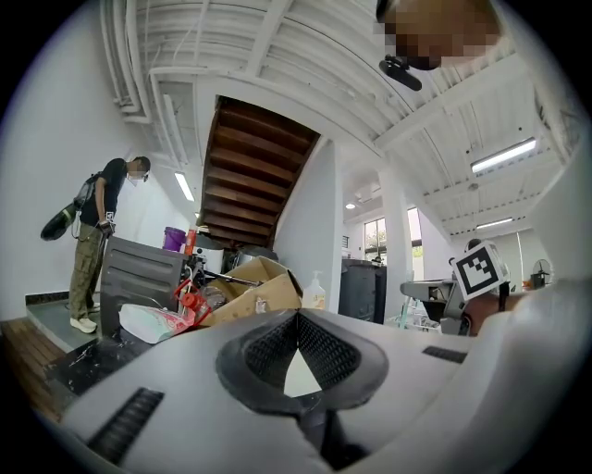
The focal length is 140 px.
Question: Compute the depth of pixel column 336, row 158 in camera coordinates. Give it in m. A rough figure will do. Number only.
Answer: 1.4

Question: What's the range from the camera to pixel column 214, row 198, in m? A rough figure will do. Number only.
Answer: 2.1

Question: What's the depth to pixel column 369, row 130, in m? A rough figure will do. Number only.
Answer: 1.5

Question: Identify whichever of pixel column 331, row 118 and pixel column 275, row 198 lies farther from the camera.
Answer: pixel column 275, row 198

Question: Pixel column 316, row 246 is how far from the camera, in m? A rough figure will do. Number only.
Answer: 1.4

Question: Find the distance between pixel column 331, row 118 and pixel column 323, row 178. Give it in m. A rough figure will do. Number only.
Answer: 0.7

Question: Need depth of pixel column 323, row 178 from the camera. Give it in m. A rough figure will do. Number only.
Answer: 1.6

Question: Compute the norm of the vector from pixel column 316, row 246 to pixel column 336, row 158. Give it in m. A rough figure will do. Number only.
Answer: 1.0

